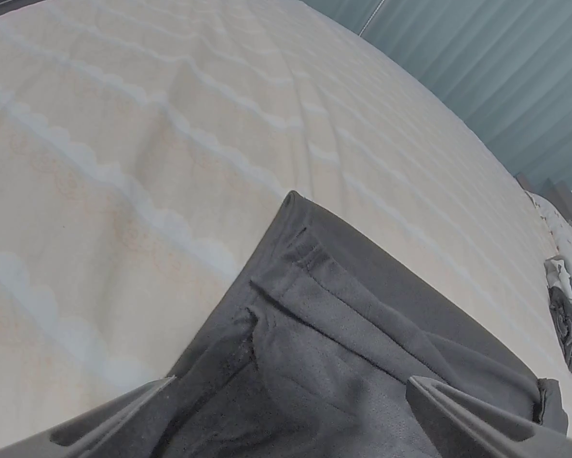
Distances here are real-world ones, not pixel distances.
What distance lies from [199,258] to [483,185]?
0.661 meters

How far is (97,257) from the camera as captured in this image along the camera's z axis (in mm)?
106

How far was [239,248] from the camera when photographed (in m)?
0.147

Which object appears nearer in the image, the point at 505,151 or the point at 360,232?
the point at 360,232

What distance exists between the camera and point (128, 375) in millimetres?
86

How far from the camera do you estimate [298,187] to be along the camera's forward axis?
196 millimetres

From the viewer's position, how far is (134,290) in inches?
4.24

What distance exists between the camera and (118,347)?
3.56 inches

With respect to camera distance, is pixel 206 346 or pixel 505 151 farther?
pixel 505 151

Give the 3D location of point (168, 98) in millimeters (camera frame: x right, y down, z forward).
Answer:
(-98, -112, 191)

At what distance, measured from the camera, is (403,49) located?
3.885 ft

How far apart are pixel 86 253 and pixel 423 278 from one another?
0.252 metres

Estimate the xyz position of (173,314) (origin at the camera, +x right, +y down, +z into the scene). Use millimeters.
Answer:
(-55, 40, 110)

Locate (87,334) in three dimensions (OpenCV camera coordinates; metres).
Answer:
(-0.088, 0.044, 0.086)

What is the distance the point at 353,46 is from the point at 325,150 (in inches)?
27.33

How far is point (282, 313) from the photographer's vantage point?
0.134m

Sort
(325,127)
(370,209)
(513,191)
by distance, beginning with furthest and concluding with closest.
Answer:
(513,191), (325,127), (370,209)

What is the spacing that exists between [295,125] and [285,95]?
5.7 cm

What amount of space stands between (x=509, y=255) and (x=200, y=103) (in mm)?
550

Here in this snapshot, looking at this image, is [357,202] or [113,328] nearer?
[113,328]

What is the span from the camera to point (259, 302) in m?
0.132

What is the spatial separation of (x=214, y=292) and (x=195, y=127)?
133mm

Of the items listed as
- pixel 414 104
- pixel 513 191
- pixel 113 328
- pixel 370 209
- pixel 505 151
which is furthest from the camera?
pixel 505 151
